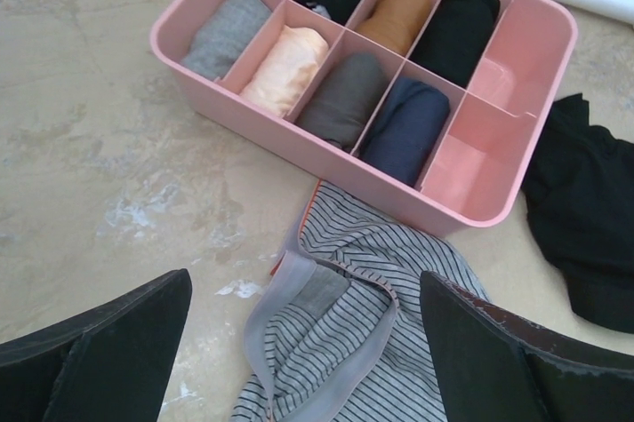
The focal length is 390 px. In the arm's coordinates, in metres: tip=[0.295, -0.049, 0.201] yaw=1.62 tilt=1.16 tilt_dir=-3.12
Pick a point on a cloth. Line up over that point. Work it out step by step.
Cloth: pixel (606, 187)
Where the gripper would land: (295, 311)
Error right in the picture ~ 0.278 m
Error up in the picture ~ 0.110 m
Picture right, in the arm's axes = (cos(yaw), sin(yaw)) = (cos(1.62), sin(1.62)) = (-0.049, 0.999)
Picture up, in the arm's axes = (-sin(yaw), cos(yaw)) = (-0.999, -0.049)
Move = error right * picture right + error up * picture up = 0.278 * (-0.049, 0.999) + 0.110 * (-0.999, -0.049) = (-0.124, 0.272) m
New position = tip + move = (0.295, -0.049) + (-0.124, 0.272) = (0.171, 0.223) m
Distance to move = sqrt((-0.124)**2 + 0.272**2) = 0.299 m
Lined up already (within 0.02 m)? 0.299 >= 0.02, so no
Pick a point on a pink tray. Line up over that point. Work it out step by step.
Pink tray: pixel (462, 195)
Where the gripper would land: (295, 311)
Error right in the picture ~ 0.161 m
Error up in the picture ~ 0.114 m
Picture right, in the arm's axes = (cos(yaw), sin(yaw)) = (cos(1.62), sin(1.62)) = (-0.049, 0.999)
Picture up, in the arm's axes = (-sin(yaw), cos(yaw)) = (-0.999, -0.049)
Move = error right * picture right + error up * picture up = 0.161 * (-0.049, 0.999) + 0.114 * (-0.999, -0.049) = (-0.122, 0.155) m
New position = tip + move = (0.295, -0.049) + (-0.122, 0.155) = (0.173, 0.106) m
Distance to move = sqrt((-0.122)**2 + 0.155**2) = 0.197 m
Lined up already (within 0.02 m)? 0.197 >= 0.02, so no
